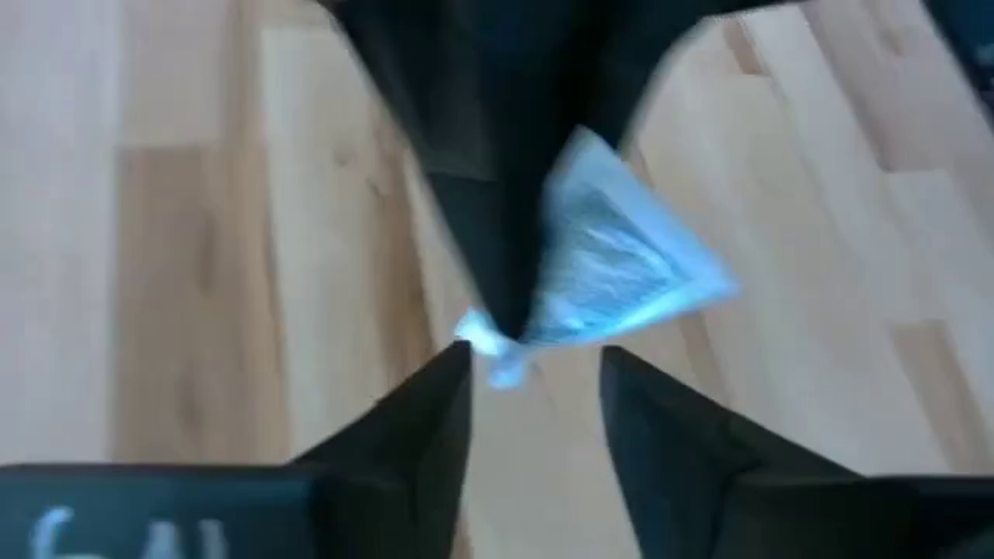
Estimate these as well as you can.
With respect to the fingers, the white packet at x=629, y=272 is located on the right.
